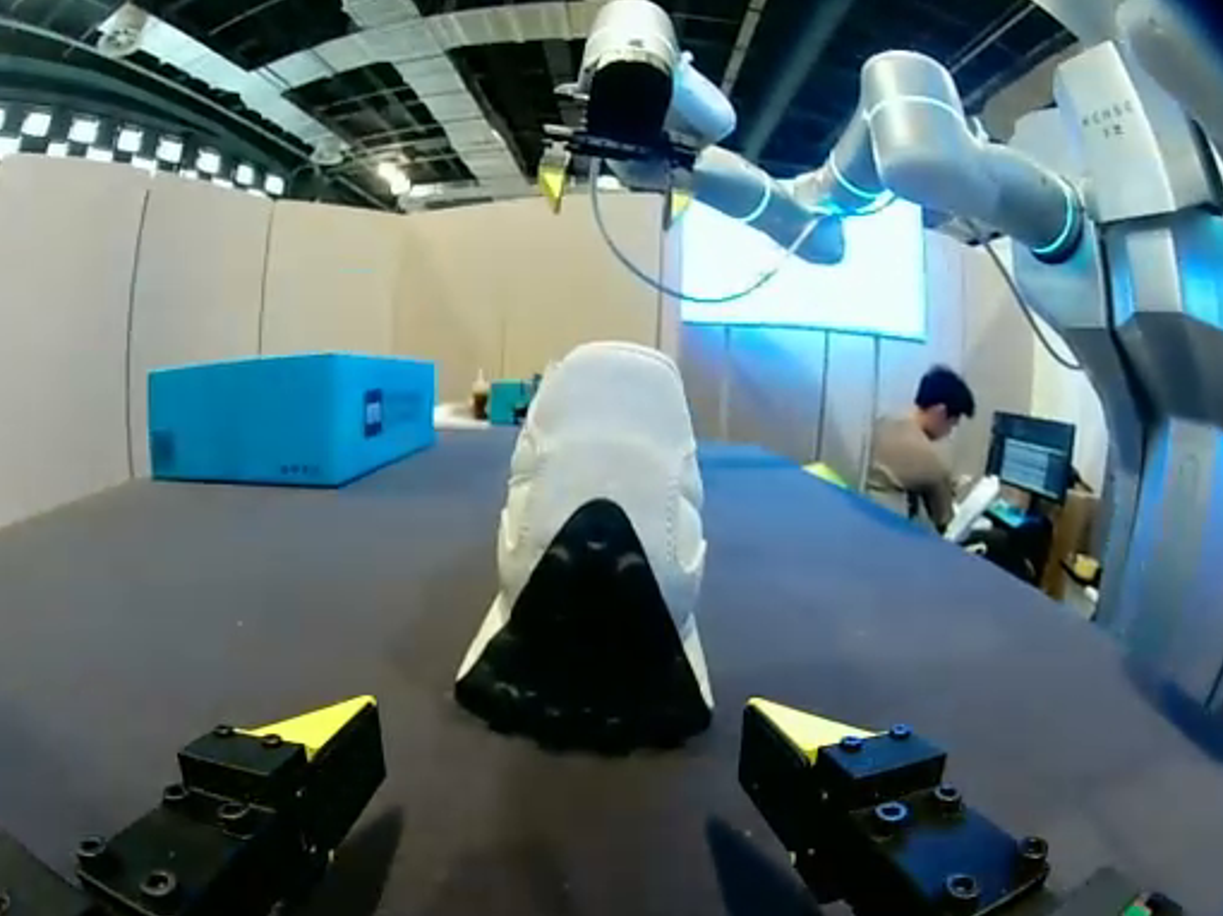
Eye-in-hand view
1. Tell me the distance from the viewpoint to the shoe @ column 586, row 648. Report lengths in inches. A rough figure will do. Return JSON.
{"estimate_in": 6}
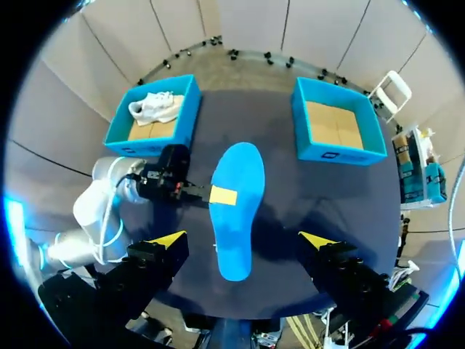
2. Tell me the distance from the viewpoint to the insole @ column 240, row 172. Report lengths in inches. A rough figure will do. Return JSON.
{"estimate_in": 10}
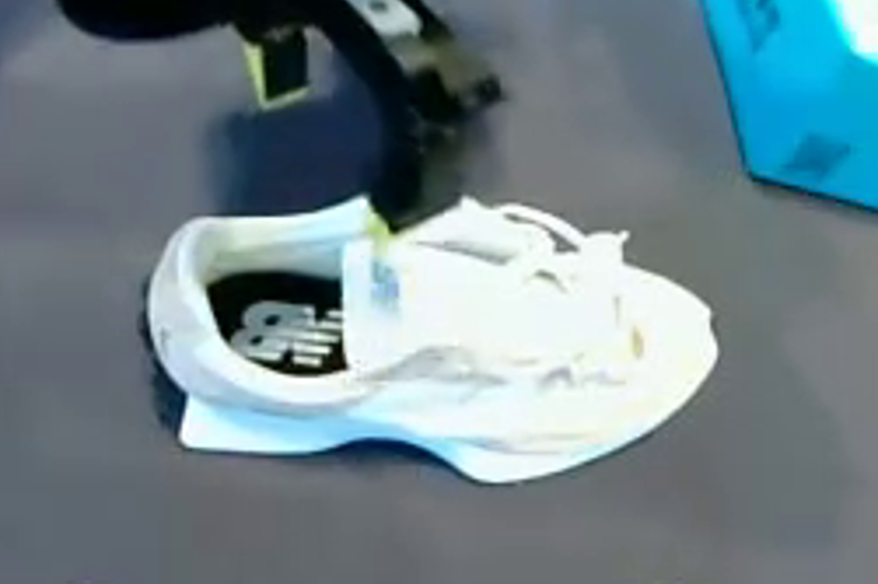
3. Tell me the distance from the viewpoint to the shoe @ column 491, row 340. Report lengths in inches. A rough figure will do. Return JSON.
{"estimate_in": 12}
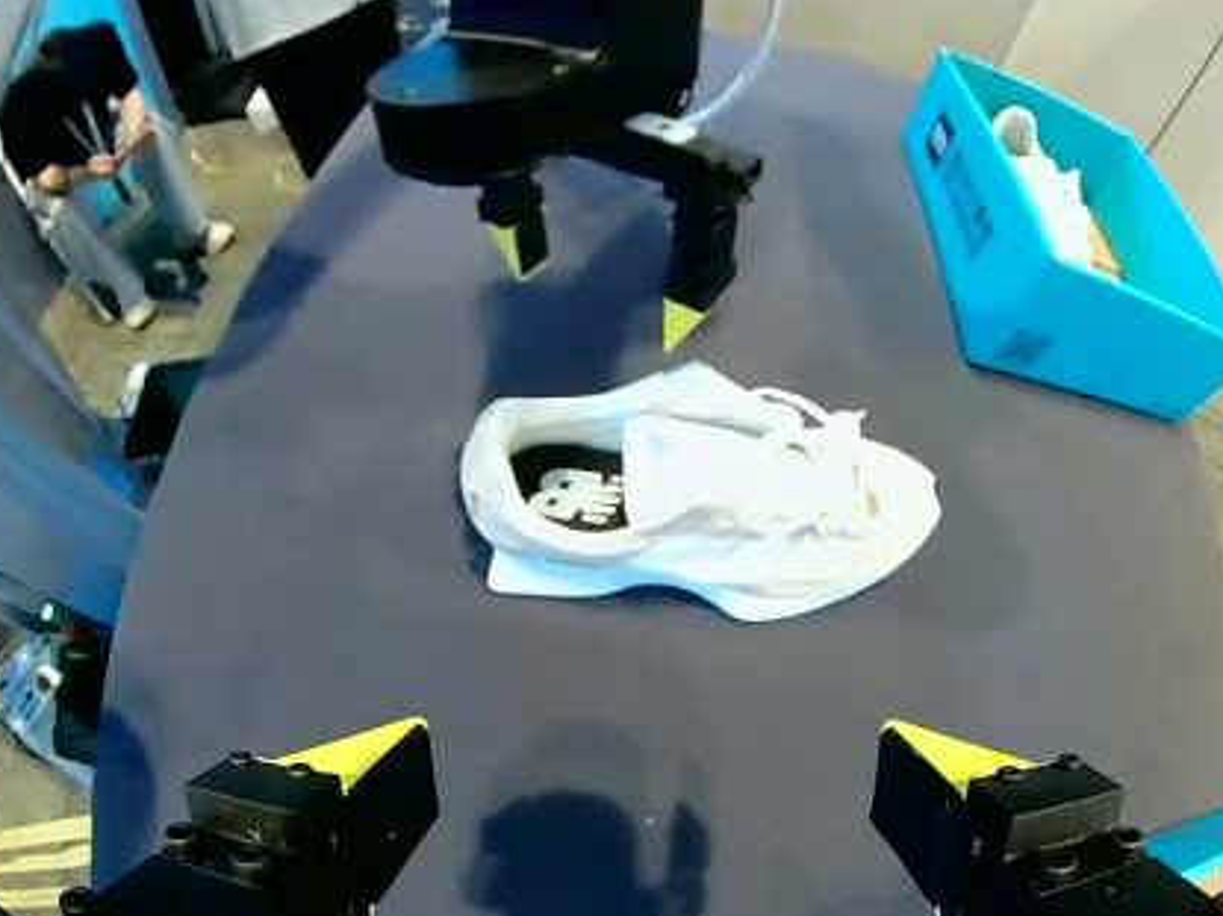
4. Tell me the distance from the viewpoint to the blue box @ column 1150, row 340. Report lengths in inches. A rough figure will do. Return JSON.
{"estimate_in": 16}
